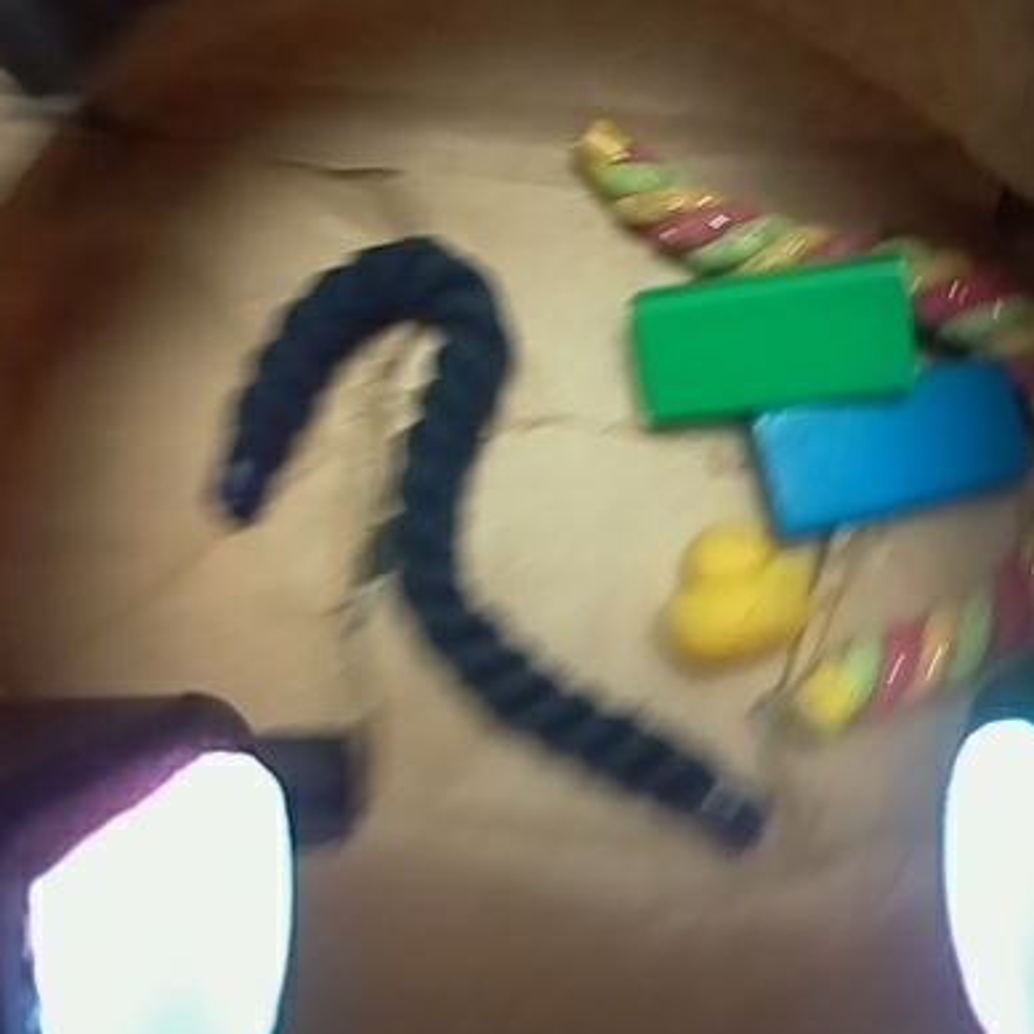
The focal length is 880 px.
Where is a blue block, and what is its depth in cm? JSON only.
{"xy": [897, 445], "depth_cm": 21.0}
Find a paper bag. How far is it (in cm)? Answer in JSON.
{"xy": [86, 429], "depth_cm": 22.4}
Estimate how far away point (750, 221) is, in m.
0.22
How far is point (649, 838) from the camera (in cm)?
21.1
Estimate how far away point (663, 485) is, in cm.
22.3
